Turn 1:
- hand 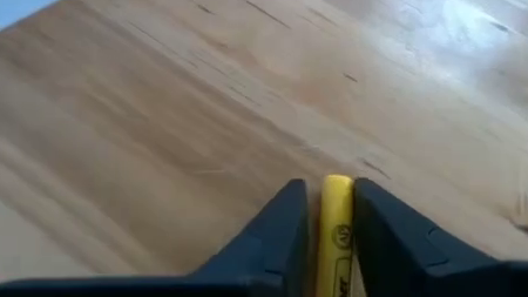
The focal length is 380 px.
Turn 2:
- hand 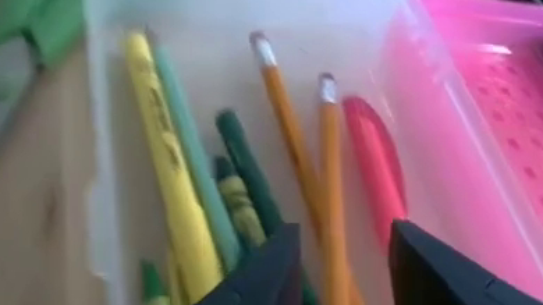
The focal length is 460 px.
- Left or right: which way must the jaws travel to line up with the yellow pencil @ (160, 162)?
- left
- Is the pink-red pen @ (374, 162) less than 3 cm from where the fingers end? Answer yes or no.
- no
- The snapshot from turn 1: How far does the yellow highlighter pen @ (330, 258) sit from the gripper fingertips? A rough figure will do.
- 2 cm
